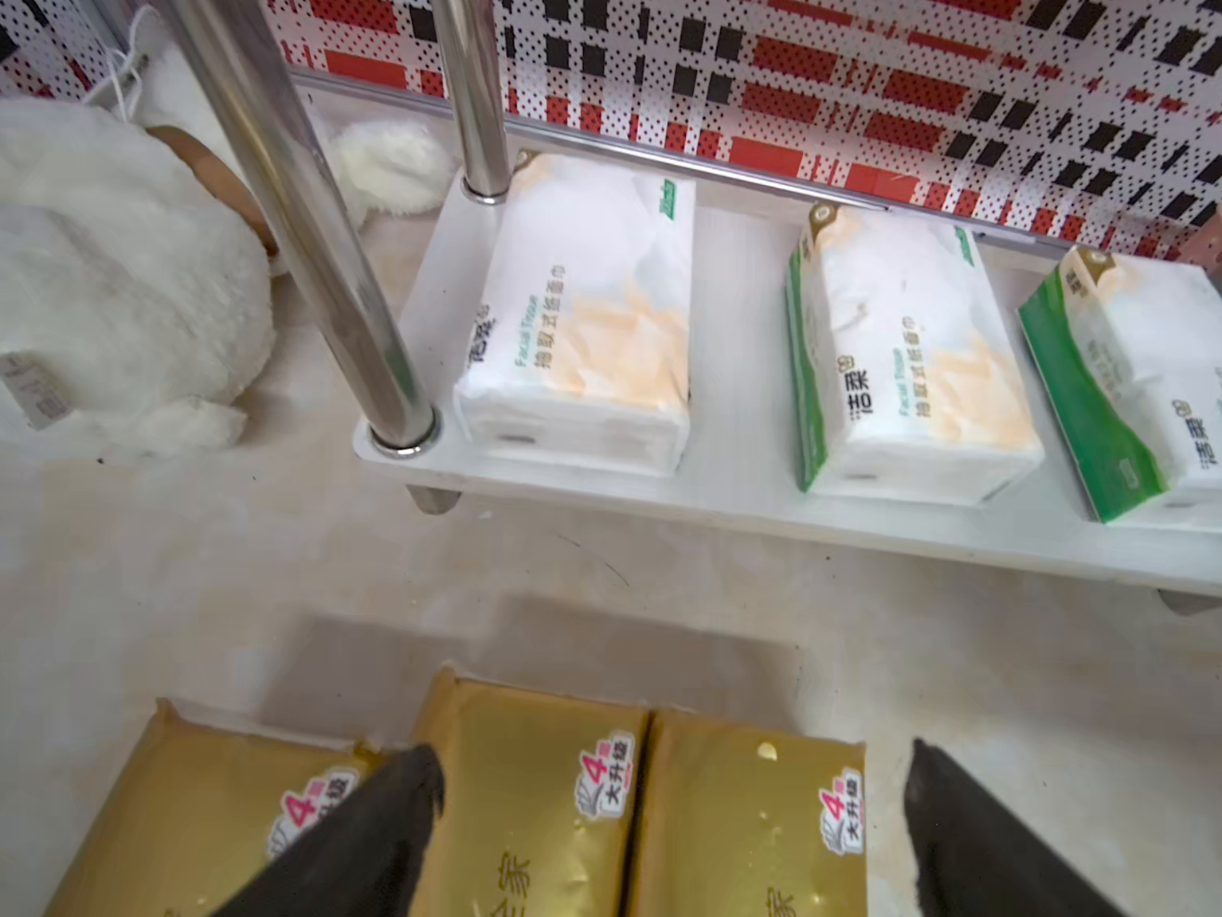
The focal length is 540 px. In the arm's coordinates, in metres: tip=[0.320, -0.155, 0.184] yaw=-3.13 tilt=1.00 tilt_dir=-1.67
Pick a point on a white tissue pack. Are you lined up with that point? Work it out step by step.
White tissue pack: pixel (573, 383)
Where the gripper would land if it went straight down: (611, 787)
Offset right in the image ≈ -0.024 m
Offset up in the image ≈ 0.121 m
Image right, in the arm's axes = (cos(yaw), sin(yaw)) = (cos(-3.13), sin(-3.13)) = (-1.000, -0.012)
Image up, in the arm's axes = (-sin(yaw), cos(yaw)) = (0.012, -1.000)
Move = offset right · image right + offset up · image up = -0.024 · (-1.000, -0.012) + 0.121 · (0.012, -1.000) = (0.025, -0.121) m
Target = tip + move = (0.320, -0.155) + (0.025, -0.121) = (0.345, -0.276) m
Distance to move = √(0.025² + (-0.121)²) = 0.124 m
Lined up (within 0.02 m)? 0.124 ≥ 0.02, so no
